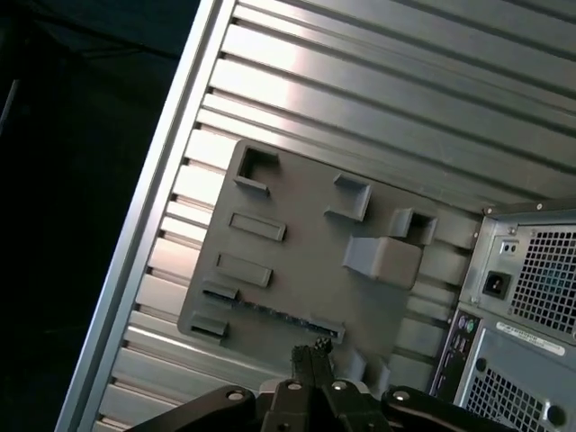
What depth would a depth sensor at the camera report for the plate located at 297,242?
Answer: roughly 36.5 cm
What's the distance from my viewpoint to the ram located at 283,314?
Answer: roughly 35.7 cm
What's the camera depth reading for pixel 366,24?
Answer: roughly 38.1 cm
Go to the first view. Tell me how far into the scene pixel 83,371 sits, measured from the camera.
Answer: roughly 36.1 cm
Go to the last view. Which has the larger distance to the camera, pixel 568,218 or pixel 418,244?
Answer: pixel 418,244
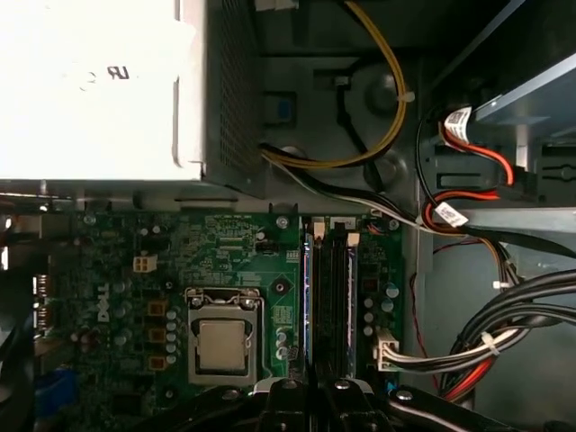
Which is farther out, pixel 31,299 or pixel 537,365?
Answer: pixel 537,365
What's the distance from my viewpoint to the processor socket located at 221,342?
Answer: roughly 23.3 cm
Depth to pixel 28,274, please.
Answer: roughly 18.9 cm
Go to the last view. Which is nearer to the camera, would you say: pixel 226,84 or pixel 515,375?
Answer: pixel 226,84
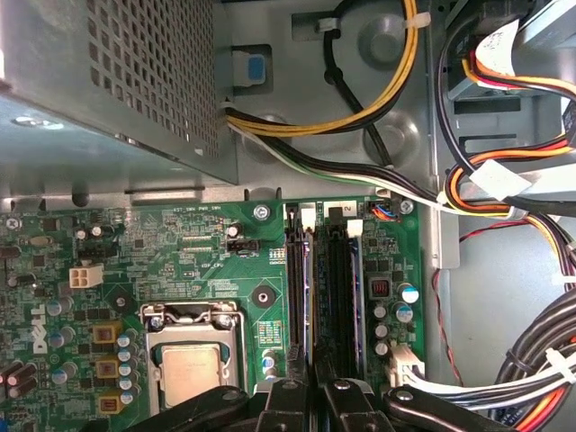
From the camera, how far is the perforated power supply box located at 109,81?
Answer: roughly 6.5 cm
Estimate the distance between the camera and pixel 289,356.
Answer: roughly 13.9 cm
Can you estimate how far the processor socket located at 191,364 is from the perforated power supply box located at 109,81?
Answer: roughly 15.1 cm
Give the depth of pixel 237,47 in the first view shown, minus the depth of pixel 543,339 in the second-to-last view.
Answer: 12.8 cm
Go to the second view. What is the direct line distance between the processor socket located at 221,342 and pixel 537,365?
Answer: roughly 22.4 cm
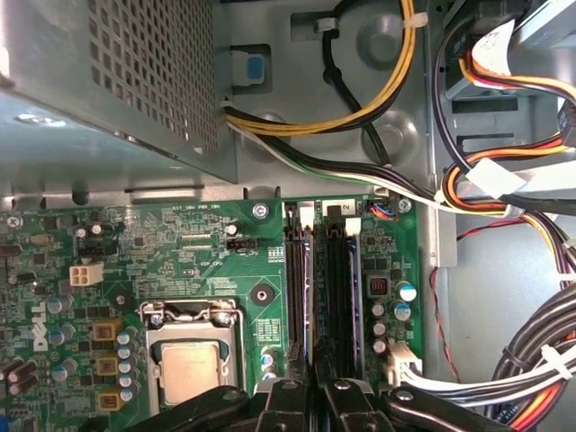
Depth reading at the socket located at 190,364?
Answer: roughly 18.0 cm
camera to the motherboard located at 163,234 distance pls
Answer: roughly 18.6 cm
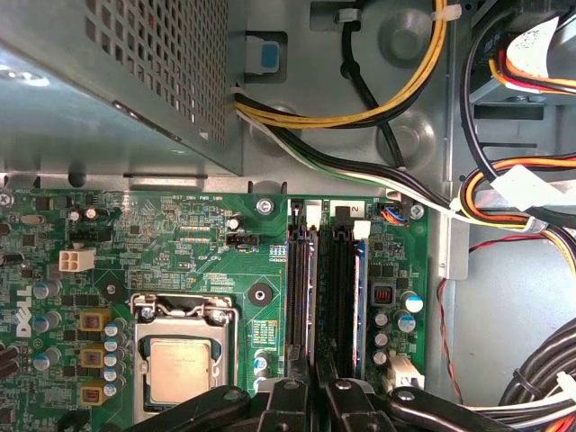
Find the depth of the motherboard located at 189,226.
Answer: roughly 17.6 cm
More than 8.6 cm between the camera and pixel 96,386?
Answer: yes
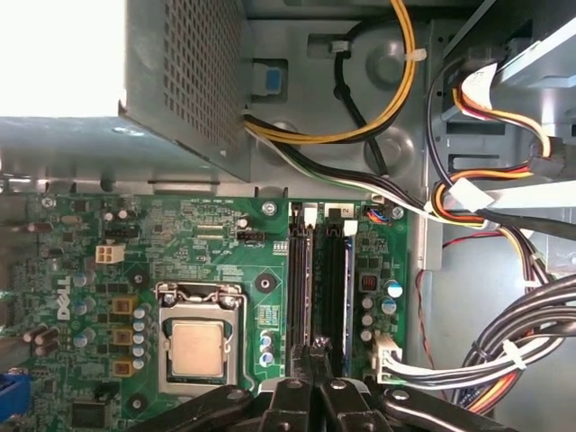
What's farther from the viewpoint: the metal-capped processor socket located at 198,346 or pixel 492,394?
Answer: the metal-capped processor socket located at 198,346
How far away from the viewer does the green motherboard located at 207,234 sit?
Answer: roughly 20.7 cm
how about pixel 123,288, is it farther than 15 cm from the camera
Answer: yes
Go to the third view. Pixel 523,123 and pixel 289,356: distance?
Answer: roughly 16.3 cm
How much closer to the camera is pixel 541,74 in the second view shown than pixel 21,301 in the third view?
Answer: 6.2 cm
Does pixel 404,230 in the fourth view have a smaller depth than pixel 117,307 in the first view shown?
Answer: yes
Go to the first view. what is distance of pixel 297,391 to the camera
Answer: roughly 10.6 cm
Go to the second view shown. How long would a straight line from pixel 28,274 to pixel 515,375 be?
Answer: roughly 32.0 cm
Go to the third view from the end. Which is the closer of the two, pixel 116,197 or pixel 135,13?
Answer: pixel 135,13
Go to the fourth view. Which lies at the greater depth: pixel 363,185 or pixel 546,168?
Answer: pixel 363,185
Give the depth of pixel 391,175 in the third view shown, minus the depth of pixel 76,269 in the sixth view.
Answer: -3.8 cm
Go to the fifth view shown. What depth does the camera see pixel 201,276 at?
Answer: roughly 17.5 cm
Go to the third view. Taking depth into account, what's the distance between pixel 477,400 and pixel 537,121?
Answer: roughly 13.9 cm
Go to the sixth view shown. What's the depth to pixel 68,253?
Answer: roughly 21.1 cm
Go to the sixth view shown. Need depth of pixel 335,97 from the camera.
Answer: roughly 21.2 cm
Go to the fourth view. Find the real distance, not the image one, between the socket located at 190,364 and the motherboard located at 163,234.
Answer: roughly 6.8 cm
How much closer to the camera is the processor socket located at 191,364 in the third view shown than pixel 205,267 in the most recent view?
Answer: 2.8 cm
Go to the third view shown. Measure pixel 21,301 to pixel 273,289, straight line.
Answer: roughly 13.5 cm
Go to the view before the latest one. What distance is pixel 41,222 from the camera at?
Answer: roughly 17.8 cm
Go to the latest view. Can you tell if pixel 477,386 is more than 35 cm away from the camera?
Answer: no
